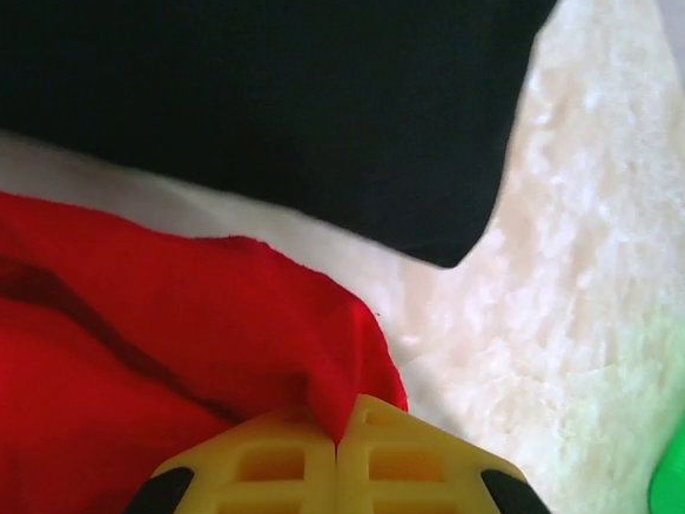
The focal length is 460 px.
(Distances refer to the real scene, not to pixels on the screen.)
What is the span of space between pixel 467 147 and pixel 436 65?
0.034m

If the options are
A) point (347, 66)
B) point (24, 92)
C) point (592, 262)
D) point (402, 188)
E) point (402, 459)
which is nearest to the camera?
point (402, 459)

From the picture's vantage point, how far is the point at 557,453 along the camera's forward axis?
15.28 inches

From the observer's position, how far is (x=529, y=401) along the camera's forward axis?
344mm

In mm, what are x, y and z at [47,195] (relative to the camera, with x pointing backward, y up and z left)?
(-138, 19, 90)

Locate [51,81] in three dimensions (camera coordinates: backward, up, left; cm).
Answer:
(-10.8, 4.2, 7.0)

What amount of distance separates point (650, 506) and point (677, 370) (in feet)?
0.563

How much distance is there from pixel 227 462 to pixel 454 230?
0.498 ft

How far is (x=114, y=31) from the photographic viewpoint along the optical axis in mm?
107

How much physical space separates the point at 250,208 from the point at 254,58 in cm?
7.0

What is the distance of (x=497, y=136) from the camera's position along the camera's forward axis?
186mm

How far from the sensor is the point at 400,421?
3.11 inches

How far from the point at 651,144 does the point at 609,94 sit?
97 mm

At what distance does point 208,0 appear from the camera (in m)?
0.113

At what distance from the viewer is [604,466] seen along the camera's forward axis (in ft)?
1.507

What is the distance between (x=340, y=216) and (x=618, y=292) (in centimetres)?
34.4

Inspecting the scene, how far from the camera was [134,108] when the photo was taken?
118 mm

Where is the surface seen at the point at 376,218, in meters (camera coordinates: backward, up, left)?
(-0.181, 0.015, -0.013)

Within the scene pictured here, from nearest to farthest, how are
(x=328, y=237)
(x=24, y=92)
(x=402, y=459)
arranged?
(x=402, y=459), (x=24, y=92), (x=328, y=237)

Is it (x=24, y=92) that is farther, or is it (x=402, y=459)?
(x=24, y=92)

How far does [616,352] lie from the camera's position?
431 mm

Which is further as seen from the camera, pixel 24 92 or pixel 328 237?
pixel 328 237

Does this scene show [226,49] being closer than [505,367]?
Yes
